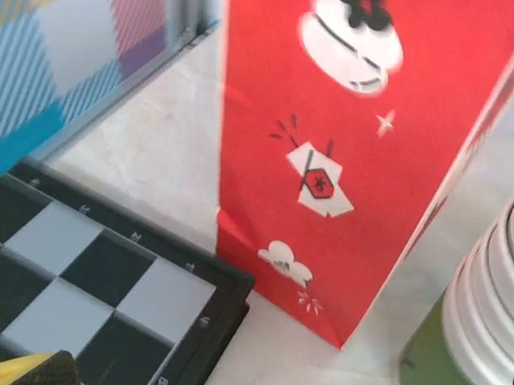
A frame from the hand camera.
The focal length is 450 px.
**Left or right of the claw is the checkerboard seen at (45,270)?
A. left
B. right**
A

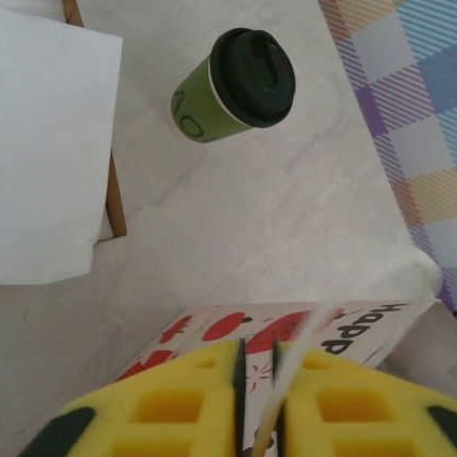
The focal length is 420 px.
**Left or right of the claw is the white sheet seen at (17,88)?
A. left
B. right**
A

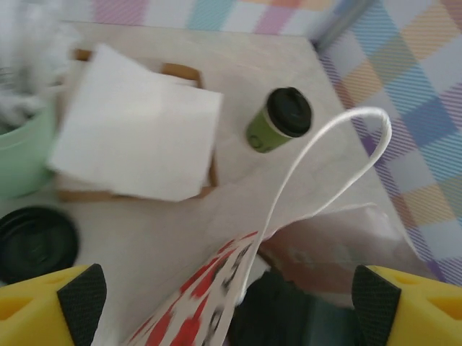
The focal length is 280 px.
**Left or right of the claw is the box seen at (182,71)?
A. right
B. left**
B

